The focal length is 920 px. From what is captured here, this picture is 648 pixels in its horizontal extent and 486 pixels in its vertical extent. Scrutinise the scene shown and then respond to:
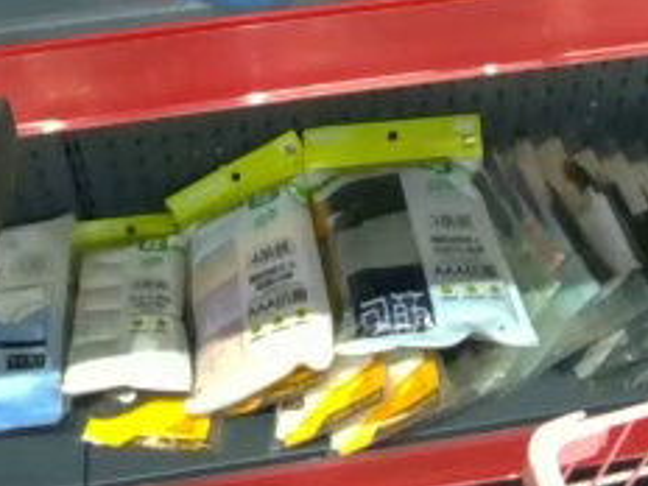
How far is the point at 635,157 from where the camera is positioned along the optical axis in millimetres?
919

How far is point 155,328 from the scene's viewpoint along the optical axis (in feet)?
2.468

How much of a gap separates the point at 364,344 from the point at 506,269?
13.8cm

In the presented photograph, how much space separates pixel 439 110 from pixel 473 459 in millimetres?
316

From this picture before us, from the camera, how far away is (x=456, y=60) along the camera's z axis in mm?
418

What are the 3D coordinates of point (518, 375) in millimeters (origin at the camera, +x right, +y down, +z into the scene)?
(149, 102, 733)

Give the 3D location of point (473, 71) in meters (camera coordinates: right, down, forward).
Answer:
(0.068, -0.079, 0.421)

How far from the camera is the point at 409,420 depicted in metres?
0.716

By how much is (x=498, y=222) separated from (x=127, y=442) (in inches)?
13.93

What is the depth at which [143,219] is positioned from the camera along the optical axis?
0.851 metres

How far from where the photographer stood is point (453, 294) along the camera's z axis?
70.7 cm

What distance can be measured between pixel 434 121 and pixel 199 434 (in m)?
0.338

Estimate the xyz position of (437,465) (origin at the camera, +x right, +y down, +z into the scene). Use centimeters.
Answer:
(8.7, 17.4, 74.8)

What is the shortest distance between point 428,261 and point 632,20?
327 millimetres

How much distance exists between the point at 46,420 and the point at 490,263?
0.369 m

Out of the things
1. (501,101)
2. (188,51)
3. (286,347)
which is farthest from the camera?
(501,101)

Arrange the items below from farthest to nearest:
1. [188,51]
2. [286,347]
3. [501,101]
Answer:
[501,101], [286,347], [188,51]

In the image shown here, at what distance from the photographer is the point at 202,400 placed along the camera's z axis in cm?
72.2

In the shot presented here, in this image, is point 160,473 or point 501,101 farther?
point 501,101

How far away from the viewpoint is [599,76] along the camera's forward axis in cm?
88.7

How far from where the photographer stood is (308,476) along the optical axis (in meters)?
0.729

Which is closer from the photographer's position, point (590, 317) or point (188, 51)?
point (188, 51)
